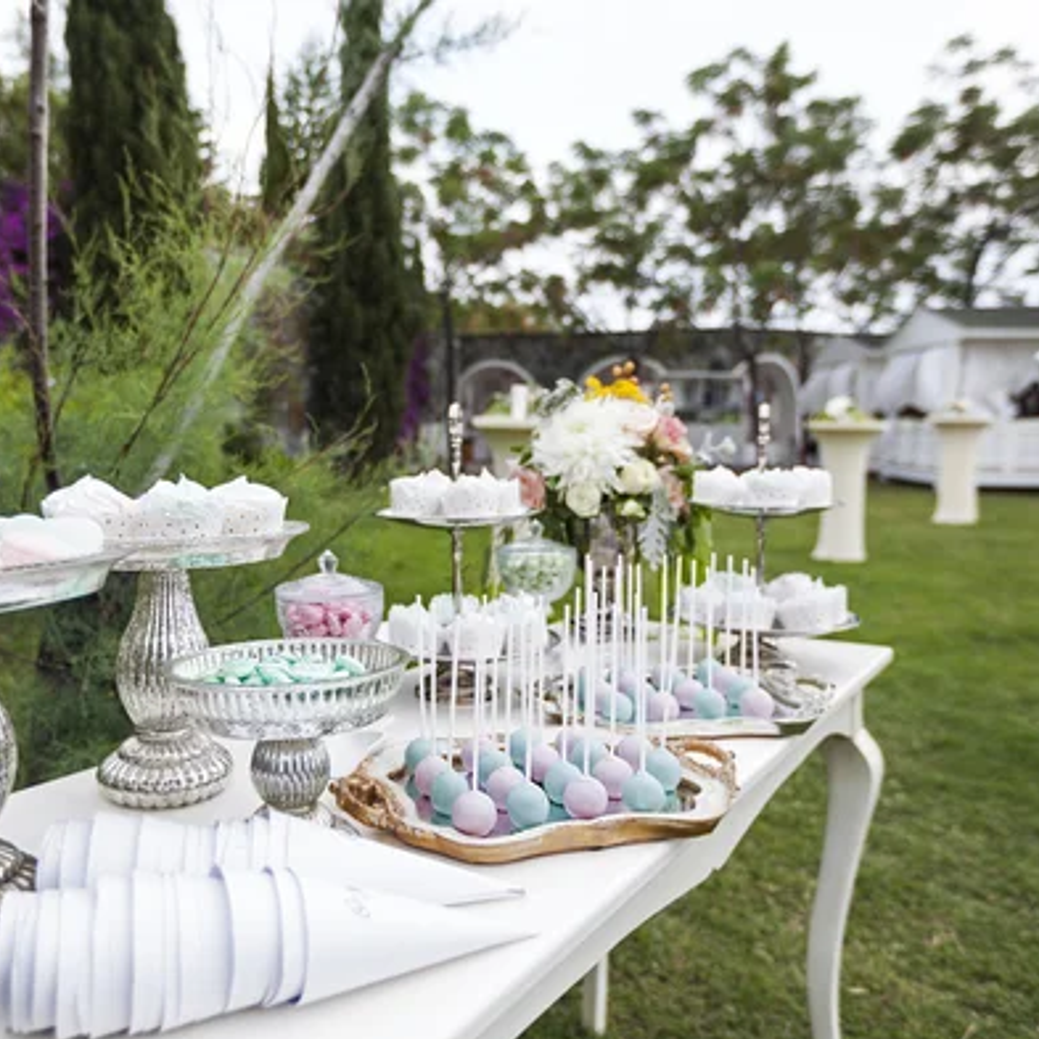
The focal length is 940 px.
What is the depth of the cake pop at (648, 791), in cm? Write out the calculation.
Opposite edges: (621, 798), (668, 798)
Physical size ≈ 5.4 cm
Size in the image = 668 - 621 = 47 px
Depth = focal length × physical size / size in the image = 940 × 5.4 / 47 = 108.0 cm
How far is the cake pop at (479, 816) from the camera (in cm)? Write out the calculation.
Opposite edges: (451, 815), (507, 815)
Physical size ≈ 6.1 cm
Size in the image = 507 - 451 = 56 px
Depth = focal length × physical size / size in the image = 940 × 6.1 / 56 = 102.4 cm
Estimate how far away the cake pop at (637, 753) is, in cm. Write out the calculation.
Opposite edges: (613, 748), (662, 761)
Physical size ≈ 6.3 cm
Size in the image = √((662 - 613)² + (761 - 748)²) = 51 px
Depth = focal length × physical size / size in the image = 940 × 6.3 / 51 = 116.1 cm
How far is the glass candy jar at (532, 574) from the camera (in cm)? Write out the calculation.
Opposite edges: (497, 567), (578, 567)
Physical size ≈ 15.6 cm
Size in the image = 578 - 497 = 81 px
Depth = focal length × physical size / size in the image = 940 × 15.6 / 81 = 181.0 cm
